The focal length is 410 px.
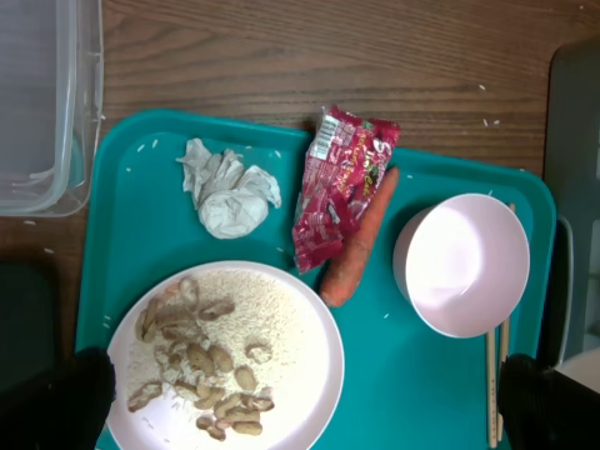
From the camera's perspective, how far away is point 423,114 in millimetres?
368

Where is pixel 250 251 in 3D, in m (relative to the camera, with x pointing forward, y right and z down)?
(0.333, -0.040, 0.022)

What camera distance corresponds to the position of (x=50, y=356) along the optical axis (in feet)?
0.969

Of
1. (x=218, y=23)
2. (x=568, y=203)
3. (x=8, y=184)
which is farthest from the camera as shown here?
(x=568, y=203)

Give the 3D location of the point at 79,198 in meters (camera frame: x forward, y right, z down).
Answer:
(0.293, -0.159, -0.019)

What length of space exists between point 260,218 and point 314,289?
82 millimetres

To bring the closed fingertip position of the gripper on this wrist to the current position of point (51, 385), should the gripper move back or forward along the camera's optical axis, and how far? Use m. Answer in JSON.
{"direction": "back", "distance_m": 0.021}

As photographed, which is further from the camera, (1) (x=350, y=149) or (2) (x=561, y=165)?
(2) (x=561, y=165)

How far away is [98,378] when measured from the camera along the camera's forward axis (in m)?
0.089

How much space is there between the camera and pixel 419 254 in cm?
36.7

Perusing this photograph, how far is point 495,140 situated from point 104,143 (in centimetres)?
34.4

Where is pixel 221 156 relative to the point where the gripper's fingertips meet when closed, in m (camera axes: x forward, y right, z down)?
(0.209, -0.059, -0.085)

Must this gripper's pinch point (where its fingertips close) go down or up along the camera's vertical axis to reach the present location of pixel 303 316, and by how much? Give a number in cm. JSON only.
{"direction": "down", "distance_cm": 4.2}

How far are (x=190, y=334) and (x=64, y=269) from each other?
105 mm

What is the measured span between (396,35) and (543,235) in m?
0.240

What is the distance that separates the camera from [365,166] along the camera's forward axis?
0.325 meters

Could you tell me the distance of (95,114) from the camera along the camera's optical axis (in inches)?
11.74

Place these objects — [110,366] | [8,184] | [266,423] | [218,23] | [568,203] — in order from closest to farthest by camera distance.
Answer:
1. [110,366]
2. [8,184]
3. [218,23]
4. [266,423]
5. [568,203]

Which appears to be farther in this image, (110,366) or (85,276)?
(85,276)

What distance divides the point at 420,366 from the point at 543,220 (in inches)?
7.41

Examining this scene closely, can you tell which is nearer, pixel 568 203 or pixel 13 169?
pixel 13 169

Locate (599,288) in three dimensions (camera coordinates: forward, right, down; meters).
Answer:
(0.361, 0.273, 0.058)

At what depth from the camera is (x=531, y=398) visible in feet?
0.266

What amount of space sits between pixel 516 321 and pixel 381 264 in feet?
0.545

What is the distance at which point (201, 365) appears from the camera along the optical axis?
312 millimetres

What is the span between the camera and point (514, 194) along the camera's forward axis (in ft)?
1.290

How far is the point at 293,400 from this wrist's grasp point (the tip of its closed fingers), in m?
0.274
